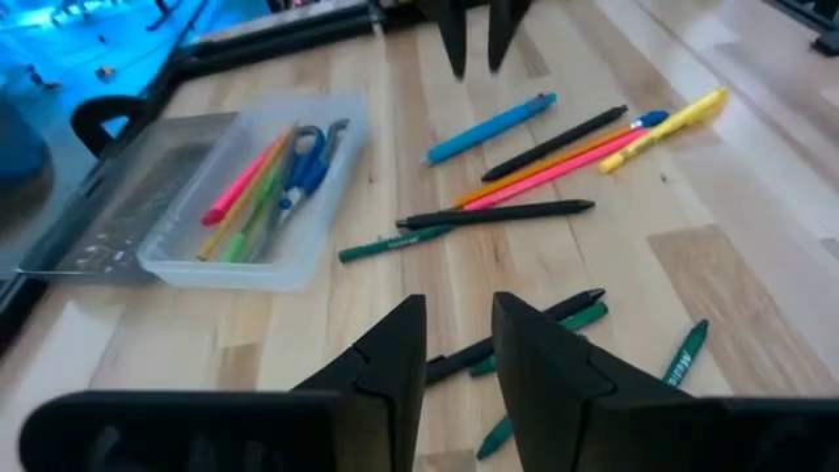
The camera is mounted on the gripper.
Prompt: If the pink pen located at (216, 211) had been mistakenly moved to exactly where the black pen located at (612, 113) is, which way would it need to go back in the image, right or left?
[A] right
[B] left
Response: B

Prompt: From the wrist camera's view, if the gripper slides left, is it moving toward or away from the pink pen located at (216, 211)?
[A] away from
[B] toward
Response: B

